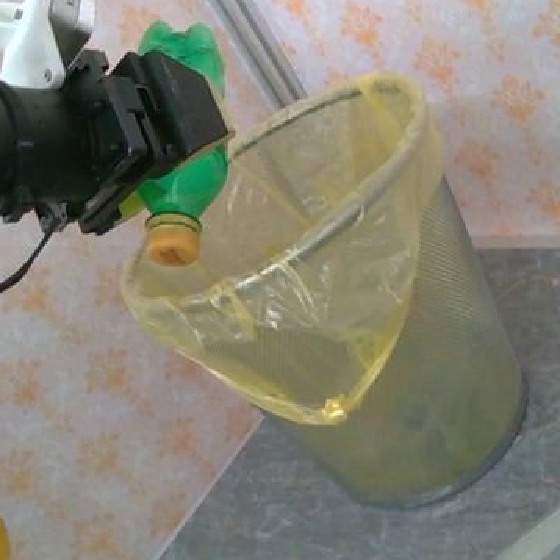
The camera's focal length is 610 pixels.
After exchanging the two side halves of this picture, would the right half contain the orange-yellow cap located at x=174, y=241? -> yes
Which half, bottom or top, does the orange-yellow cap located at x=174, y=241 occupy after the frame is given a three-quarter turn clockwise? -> bottom
